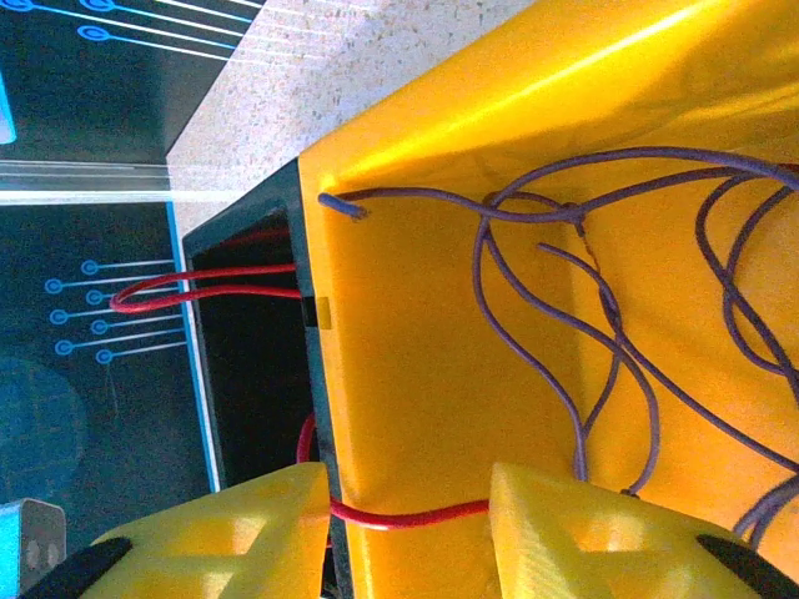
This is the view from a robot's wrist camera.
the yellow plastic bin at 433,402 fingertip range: 22 millimetres
